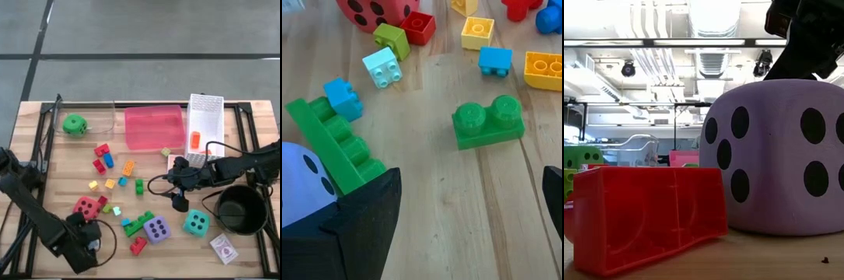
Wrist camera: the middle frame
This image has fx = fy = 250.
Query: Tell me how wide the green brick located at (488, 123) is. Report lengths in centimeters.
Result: The green brick located at (488, 123): about 3.5 centimeters.
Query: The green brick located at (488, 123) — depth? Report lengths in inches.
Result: 8.9 inches.
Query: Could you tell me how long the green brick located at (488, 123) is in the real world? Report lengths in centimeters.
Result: 6.0 centimeters or so.
